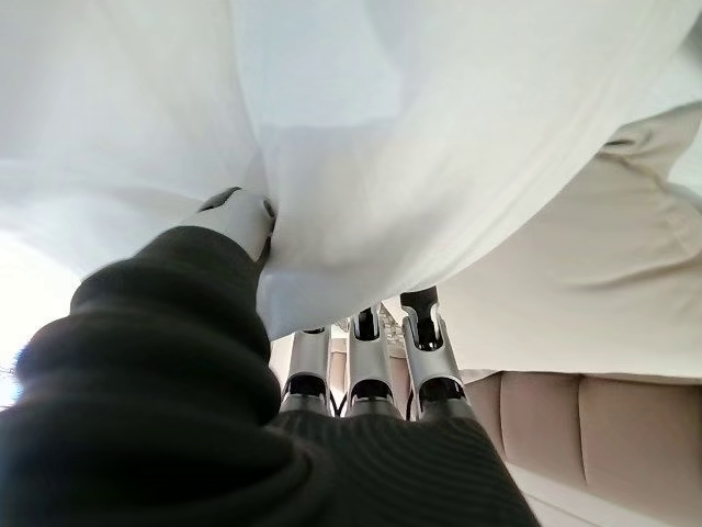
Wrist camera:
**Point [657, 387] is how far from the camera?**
480 mm

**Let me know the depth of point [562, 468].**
602 mm

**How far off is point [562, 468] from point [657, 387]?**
236 mm

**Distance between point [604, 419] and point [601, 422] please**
7 mm

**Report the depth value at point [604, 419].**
537 mm

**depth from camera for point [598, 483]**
543 mm

